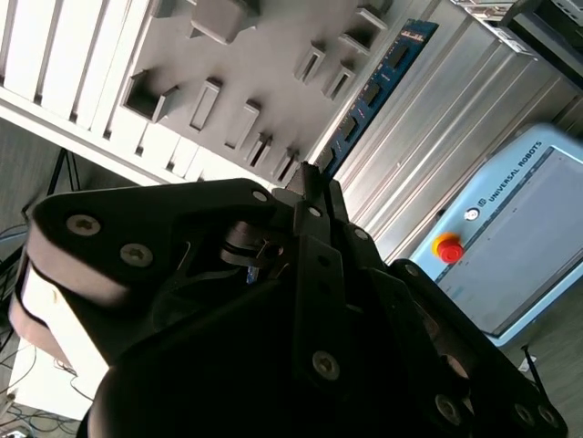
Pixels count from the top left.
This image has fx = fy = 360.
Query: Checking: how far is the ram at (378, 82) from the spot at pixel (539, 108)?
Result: The distance is about 35.2 cm.
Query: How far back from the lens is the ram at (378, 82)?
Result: The depth is 15.4 cm.
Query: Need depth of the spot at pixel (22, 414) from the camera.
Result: Maybe 203.6 cm.
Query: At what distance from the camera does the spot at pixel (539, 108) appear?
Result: The depth is 40.1 cm.
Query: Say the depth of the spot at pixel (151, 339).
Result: Close to 6.3 cm.
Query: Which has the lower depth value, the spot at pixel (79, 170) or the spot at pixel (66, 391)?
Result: The spot at pixel (79, 170) is the nearer one.
